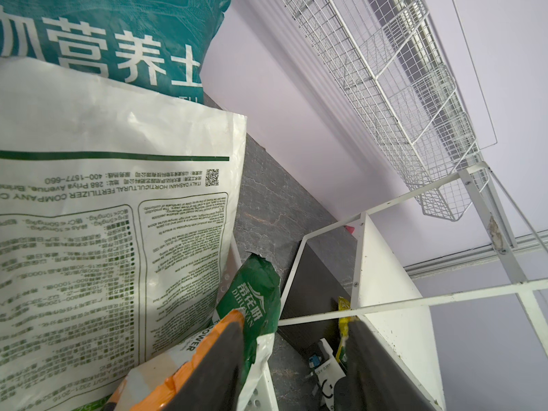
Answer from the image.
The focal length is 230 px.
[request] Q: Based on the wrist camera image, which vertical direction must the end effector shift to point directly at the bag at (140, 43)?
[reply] Up
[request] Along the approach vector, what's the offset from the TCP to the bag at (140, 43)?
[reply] 129 millimeters
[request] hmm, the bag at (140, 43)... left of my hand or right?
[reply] Left
